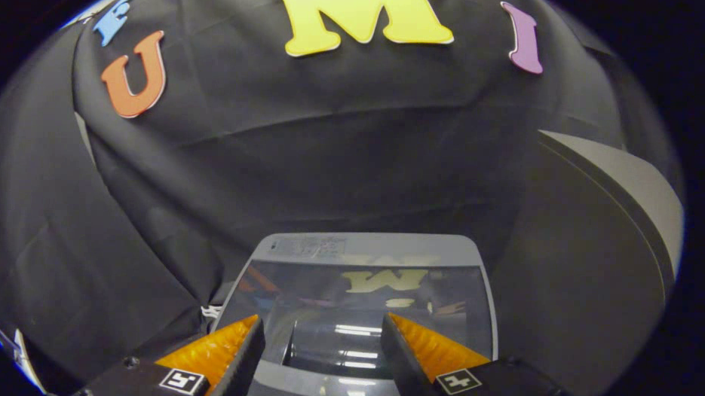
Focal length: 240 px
Question: Estimate the camera's range to the black cloth wall seen at x=320, y=154.
Answer: 58.6 centimeters

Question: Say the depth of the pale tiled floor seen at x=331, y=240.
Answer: no pale tiled floor in view

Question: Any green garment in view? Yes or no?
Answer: no

